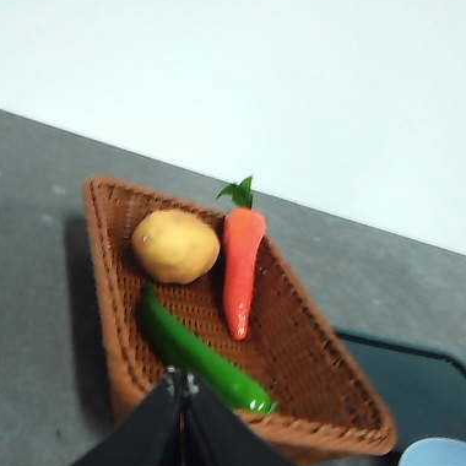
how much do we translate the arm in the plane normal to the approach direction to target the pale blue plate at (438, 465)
Right: 7.9 inches and down: 8.7 inches
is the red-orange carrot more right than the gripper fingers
Yes
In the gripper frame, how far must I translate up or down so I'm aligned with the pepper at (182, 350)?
Down: 4.4 inches
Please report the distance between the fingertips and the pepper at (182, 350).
10.0 inches
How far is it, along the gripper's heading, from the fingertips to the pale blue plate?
9.7 inches
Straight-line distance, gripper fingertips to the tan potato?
13.0 inches
